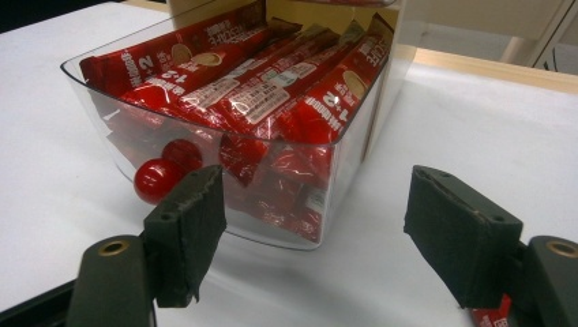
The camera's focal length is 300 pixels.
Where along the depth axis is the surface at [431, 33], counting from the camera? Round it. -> It's 189 centimeters away.
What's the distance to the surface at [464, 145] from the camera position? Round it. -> The camera is 21 centimeters from the surface at [464, 145].
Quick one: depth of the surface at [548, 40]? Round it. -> The camera is 119 centimeters from the surface at [548, 40].
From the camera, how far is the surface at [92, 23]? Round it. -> Around 38 centimeters.
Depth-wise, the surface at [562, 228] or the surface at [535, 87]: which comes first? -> The nearer one is the surface at [562, 228].
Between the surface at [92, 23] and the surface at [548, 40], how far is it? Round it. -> Straight line: 157 centimeters.
